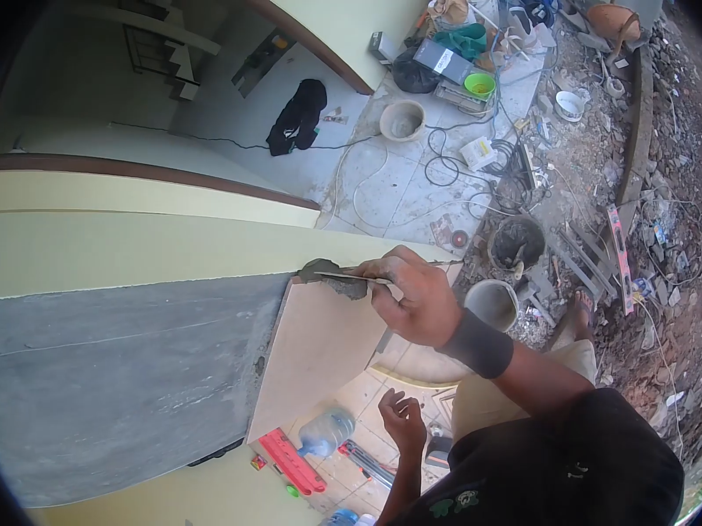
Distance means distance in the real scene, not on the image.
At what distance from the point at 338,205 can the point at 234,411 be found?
4.880 feet

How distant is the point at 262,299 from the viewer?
0.267 meters

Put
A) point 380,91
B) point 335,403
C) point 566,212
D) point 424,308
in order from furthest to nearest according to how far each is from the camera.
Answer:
point 335,403 > point 380,91 > point 566,212 > point 424,308

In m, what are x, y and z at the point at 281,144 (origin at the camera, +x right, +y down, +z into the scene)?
(-0.534, -0.899, 1.864)

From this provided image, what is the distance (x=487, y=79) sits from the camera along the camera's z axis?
1150 mm

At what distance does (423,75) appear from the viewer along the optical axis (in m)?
1.195

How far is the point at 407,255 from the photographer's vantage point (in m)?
0.290

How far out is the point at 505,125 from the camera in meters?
1.148

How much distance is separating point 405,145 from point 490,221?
64.7cm

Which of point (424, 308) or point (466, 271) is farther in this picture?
point (466, 271)

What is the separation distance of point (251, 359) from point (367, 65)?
177.9 centimetres

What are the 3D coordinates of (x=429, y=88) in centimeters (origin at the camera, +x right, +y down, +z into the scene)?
(42.5, -98.7, 123.8)

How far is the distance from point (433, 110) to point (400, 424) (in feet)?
4.981

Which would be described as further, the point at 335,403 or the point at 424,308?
the point at 335,403

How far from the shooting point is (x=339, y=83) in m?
1.575

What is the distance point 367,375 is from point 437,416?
20.42 inches

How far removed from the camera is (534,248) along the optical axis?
1.028 m

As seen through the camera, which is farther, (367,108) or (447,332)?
(367,108)

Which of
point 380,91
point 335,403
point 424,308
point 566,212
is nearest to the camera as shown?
point 424,308

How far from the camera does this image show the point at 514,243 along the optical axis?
1.117 m

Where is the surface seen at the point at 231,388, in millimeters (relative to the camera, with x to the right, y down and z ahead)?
(-152, 157, 289)

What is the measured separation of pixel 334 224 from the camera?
169.2 cm

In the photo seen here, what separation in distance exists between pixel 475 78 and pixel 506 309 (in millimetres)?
1283
